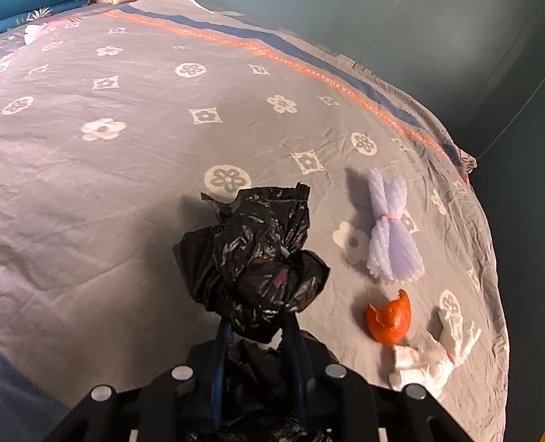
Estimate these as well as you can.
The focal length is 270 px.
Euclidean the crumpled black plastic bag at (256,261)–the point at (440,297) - 0.267 m
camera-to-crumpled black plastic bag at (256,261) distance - 0.111 m
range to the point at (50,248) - 0.136 m
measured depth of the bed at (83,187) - 0.176 m
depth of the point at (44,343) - 0.099 m
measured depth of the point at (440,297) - 0.263 m
